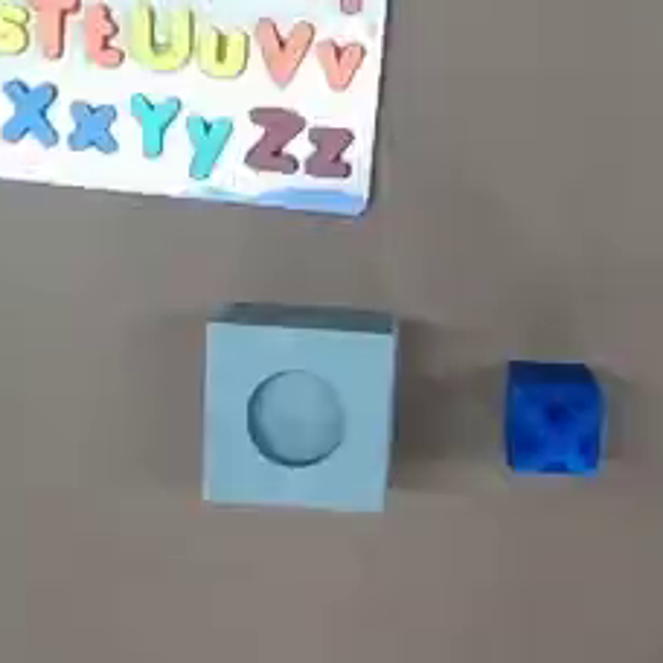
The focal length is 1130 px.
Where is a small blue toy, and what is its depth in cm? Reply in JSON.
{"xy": [556, 402], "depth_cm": 55.9}
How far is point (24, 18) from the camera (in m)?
0.580
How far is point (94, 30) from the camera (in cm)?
58.1
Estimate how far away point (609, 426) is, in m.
0.635
